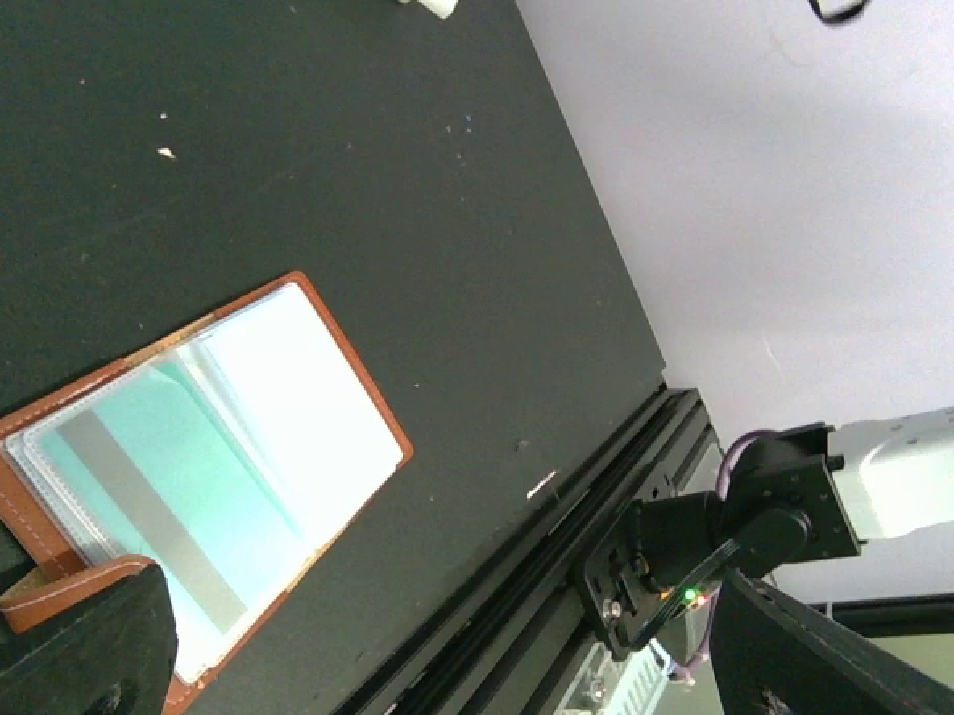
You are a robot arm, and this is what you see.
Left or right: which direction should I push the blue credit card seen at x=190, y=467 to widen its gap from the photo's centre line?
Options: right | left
left
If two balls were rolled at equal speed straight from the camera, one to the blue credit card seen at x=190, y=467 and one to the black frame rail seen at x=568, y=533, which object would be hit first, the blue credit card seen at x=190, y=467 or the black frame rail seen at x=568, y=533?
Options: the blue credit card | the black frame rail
the blue credit card
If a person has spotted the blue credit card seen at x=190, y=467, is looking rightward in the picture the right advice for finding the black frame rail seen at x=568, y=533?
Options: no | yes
yes
